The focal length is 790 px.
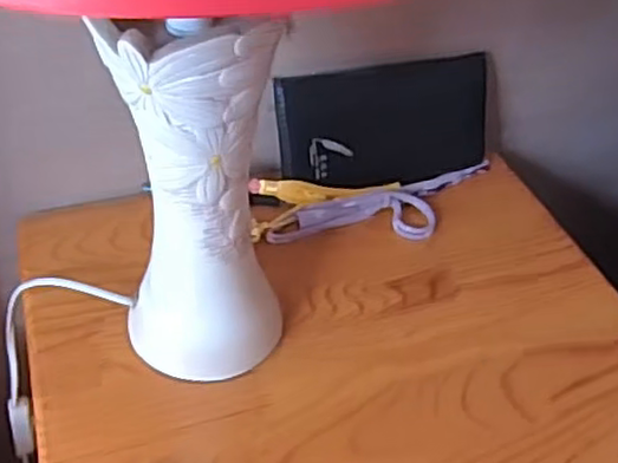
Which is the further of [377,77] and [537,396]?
[377,77]

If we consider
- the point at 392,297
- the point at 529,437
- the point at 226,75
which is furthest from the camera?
the point at 392,297

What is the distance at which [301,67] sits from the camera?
0.61 meters

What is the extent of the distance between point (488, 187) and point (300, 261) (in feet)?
0.59

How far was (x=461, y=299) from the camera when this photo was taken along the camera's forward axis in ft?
1.88

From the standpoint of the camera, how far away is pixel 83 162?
2.168ft

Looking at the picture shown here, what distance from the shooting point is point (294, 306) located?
559mm

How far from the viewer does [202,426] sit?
19.16 inches

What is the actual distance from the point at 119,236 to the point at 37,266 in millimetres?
64

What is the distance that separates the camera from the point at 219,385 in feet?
1.67

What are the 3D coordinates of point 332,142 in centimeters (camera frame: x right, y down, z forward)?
(1.9, -7.1, 62.4)

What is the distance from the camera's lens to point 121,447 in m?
0.47

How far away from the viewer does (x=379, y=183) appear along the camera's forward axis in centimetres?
64.7

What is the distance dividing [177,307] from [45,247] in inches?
6.33

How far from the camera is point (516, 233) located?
0.62 m

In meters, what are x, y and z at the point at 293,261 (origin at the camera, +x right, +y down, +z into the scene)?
(-0.011, 0.023, 0.589)

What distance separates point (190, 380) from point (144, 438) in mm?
48

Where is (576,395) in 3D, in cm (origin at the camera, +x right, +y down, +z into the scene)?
(17.5, 10.8, 51.3)

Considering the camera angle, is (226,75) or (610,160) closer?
(226,75)

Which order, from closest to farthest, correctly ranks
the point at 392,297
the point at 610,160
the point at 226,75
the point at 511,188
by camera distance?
the point at 226,75, the point at 392,297, the point at 511,188, the point at 610,160

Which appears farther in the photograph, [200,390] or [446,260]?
[446,260]

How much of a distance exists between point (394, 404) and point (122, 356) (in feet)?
0.59

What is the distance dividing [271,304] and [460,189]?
211 mm
